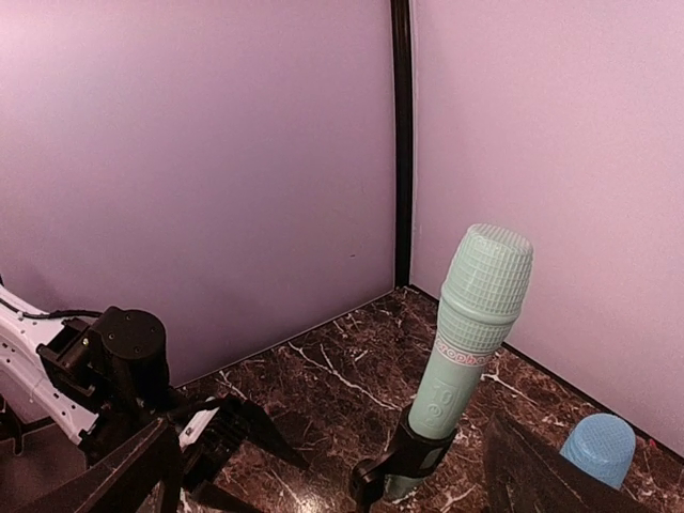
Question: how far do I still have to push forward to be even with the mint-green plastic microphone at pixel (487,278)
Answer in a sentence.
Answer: Looking down the gripper's axis, the fingertips are behind the mint-green plastic microphone by 0.082 m.

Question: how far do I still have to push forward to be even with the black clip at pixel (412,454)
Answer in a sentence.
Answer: Looking down the gripper's axis, the fingertips are behind the black clip at pixel (412,454) by 0.077 m.

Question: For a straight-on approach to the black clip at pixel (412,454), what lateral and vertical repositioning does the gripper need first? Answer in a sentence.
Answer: Aligning the claw with the black clip at pixel (412,454) in the end effector's frame takes 0.052 m to the right and 0.125 m down.

